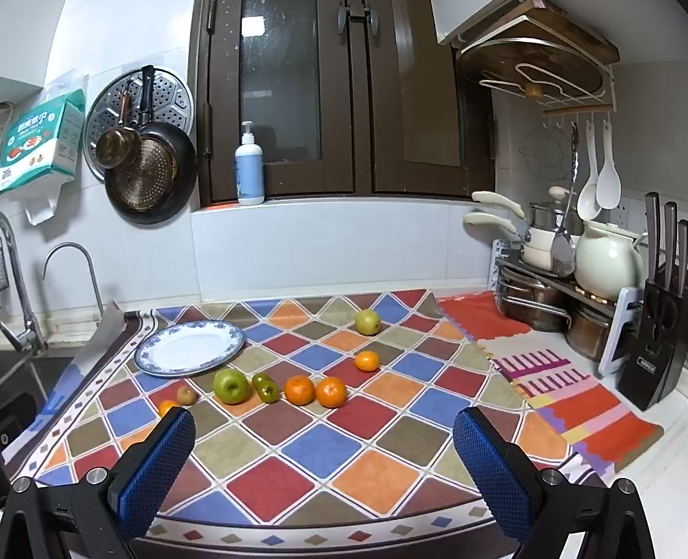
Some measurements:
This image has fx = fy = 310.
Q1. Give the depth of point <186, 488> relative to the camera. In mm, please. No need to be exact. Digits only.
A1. 240

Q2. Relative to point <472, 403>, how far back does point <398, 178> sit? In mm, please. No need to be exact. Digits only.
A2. 348

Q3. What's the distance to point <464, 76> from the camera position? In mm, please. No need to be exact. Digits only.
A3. 685

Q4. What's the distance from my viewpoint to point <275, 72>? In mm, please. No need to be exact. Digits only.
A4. 628

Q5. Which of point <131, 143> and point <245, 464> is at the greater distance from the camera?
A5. point <131, 143>

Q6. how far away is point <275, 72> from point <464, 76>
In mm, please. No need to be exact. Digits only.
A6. 494

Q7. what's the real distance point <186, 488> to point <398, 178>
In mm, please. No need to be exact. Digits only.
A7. 742

